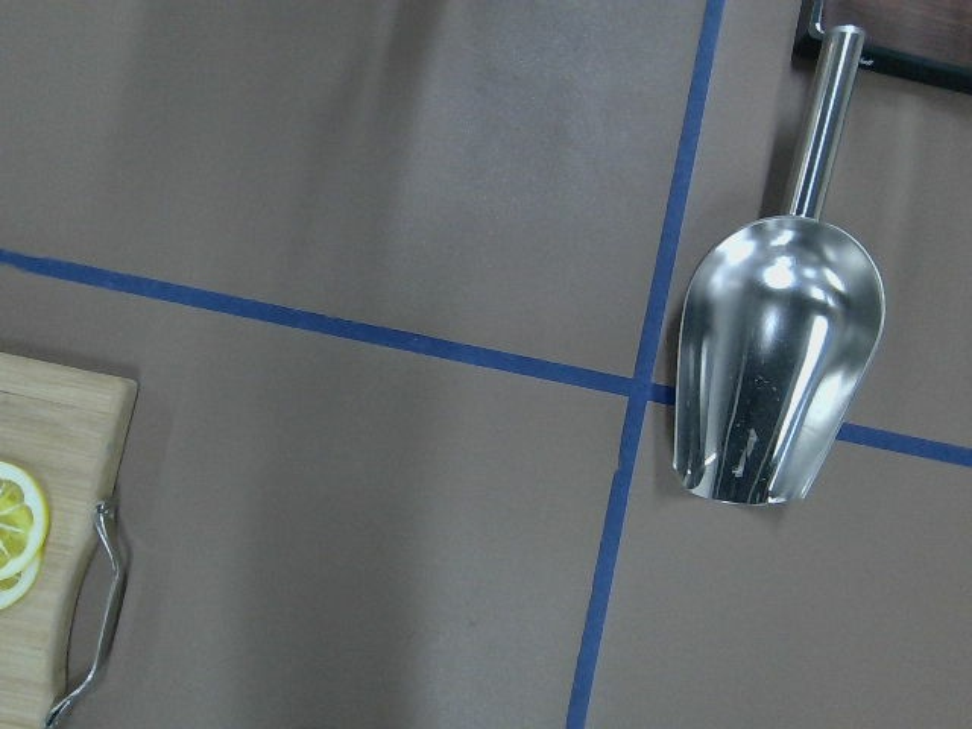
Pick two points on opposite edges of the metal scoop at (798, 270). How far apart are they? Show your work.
True size: about 8.0 cm
Opposite edges: (729, 238), (882, 309)
Size in pixels = sqrt((882 - 729)^2 + (309 - 238)^2) = 169 px
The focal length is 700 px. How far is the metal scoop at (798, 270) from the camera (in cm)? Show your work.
Depth = focal length * true size / size in pixels = 700 * 8.0 / 169 = 33.1 cm
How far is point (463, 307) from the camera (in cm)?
37.8
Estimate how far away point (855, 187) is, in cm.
38.7
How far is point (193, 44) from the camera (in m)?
0.383
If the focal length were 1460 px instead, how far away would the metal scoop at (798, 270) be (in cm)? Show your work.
Depth = focal length * true size / size in pixels = 1460 * 8.0 / 169 = 69.1 cm
